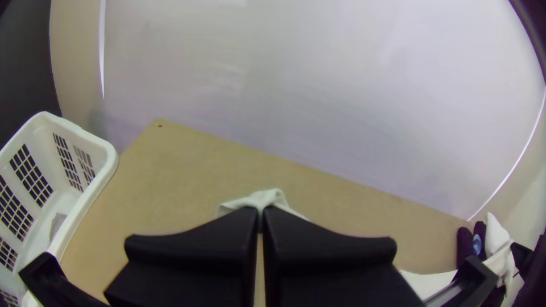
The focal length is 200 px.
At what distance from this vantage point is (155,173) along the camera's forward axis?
0.282 meters

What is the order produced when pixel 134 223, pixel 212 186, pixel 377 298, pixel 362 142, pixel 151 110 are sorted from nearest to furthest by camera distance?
pixel 377 298
pixel 134 223
pixel 212 186
pixel 362 142
pixel 151 110

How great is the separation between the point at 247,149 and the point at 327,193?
6.87 inches

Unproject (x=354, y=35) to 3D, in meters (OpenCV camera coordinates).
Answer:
(0.196, -0.252, 0.315)

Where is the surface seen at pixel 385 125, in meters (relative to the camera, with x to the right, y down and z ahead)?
(0.324, -0.082, 0.424)

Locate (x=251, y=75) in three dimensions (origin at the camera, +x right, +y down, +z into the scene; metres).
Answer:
(-0.019, -0.187, 0.421)

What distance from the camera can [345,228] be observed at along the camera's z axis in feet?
0.982

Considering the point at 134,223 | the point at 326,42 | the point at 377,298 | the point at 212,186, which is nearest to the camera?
the point at 377,298

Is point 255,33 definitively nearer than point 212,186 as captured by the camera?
No

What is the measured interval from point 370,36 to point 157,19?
0.496 m

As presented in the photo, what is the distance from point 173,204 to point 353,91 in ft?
1.398

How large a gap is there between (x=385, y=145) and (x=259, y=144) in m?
0.354

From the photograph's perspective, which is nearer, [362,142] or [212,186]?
[212,186]

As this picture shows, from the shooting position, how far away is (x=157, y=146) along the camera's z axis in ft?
1.057

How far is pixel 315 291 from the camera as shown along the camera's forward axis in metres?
0.034

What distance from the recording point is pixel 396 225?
32.8 centimetres

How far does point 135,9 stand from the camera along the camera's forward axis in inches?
12.99

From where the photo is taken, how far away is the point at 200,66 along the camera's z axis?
16.68 inches

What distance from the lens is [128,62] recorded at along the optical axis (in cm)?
43.8

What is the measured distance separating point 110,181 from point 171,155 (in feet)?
0.391

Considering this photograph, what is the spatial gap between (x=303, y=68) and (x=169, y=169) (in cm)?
33.5

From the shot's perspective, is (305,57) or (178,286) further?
(305,57)

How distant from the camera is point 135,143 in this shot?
0.313 metres
